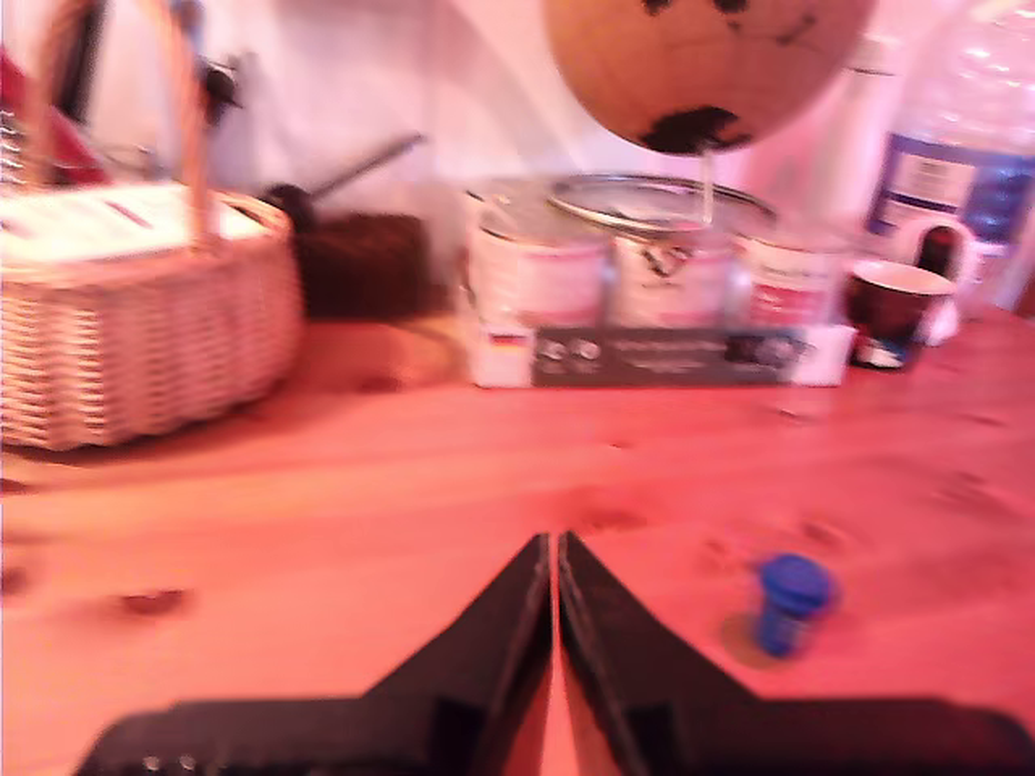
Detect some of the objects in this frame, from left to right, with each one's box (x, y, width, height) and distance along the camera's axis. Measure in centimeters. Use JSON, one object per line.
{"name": "wicker basket", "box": [2, 0, 300, 449], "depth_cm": 41.4}
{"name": "white can", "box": [469, 197, 141, 131], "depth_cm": 52.4}
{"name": "brown globe", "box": [545, 0, 330, 154], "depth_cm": 51.2}
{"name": "white can", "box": [611, 226, 123, 102], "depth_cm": 55.1}
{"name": "white can", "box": [742, 226, 104, 101], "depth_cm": 56.5}
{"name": "small blue object", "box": [757, 555, 77, 103], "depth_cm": 33.1}
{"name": "dark red cup", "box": [846, 260, 110, 110], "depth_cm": 62.1}
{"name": "large plastic water bottle", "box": [867, 0, 168, 285], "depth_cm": 69.4}

